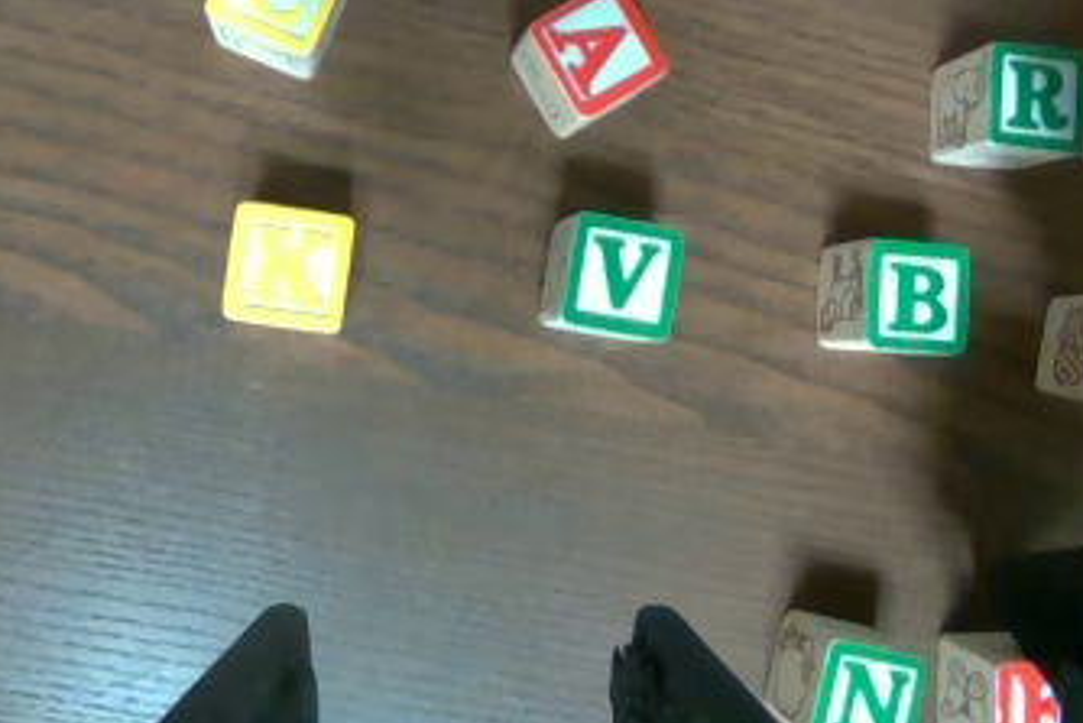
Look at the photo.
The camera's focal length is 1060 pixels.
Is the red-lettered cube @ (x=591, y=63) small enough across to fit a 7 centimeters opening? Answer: Yes
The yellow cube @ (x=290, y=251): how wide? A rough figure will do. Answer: 3 centimeters
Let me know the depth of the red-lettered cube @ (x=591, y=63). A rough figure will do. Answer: 28 centimeters
